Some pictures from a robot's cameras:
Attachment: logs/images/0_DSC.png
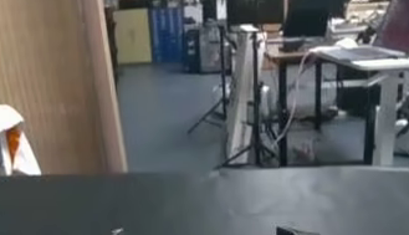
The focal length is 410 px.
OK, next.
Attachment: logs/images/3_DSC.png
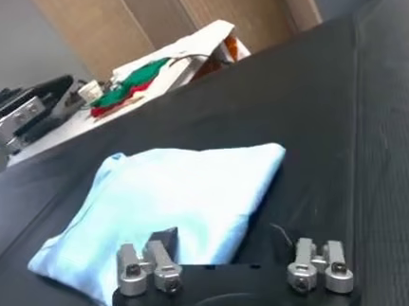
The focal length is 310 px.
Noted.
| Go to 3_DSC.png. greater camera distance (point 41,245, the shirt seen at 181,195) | point 41,245 |
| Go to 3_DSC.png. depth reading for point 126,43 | 2221 mm |
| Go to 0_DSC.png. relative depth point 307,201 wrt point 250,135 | -2120 mm |
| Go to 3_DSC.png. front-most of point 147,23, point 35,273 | point 35,273 |
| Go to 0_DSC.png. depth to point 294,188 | 564 mm |
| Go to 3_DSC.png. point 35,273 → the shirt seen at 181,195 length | 275 mm |
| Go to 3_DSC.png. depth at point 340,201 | 237 mm |
